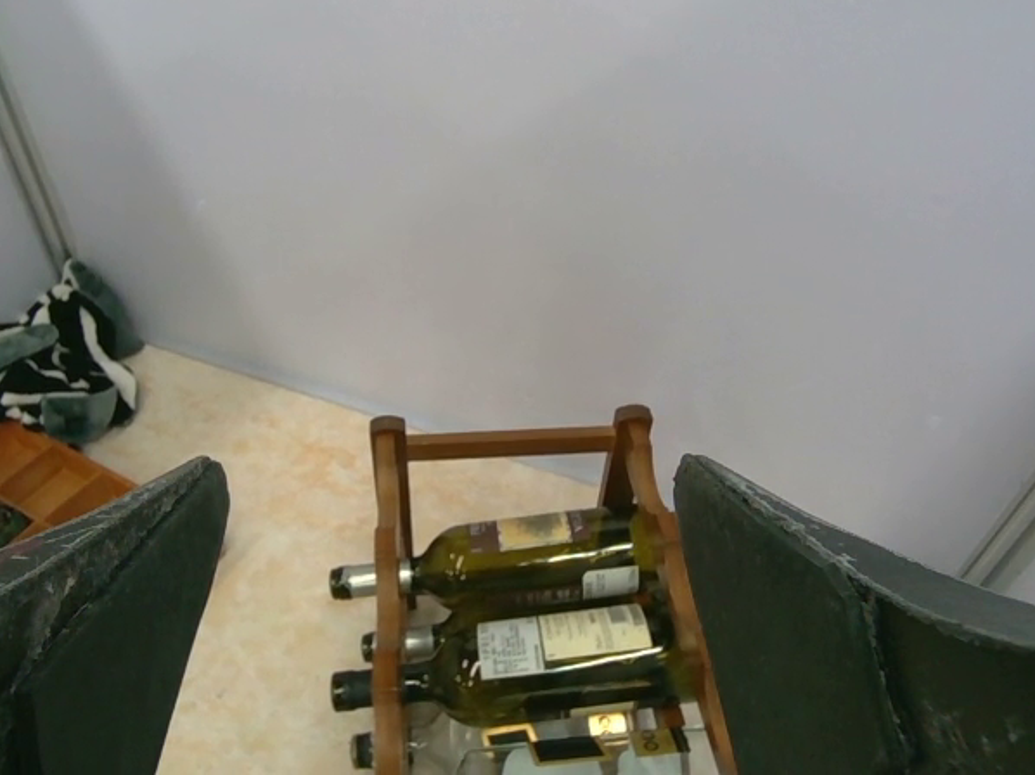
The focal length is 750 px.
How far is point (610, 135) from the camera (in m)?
0.668
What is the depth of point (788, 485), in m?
0.828
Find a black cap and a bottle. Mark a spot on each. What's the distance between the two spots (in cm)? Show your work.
Black cap: pixel (350, 689), depth: about 56.0 cm
Bottle: pixel (523, 670), depth: about 53.4 cm
Gap across the image: about 13.1 cm
Depth gap = 56.0 - 53.4 = 2.6 cm
Distance = sqrt(gap across the image^2 + depth gap^2) = sqrt(13.1^2 + 2.6^2) = 13.4 cm
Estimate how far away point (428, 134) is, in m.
0.736
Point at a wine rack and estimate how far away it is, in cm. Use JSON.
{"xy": [620, 438], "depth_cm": 62.5}
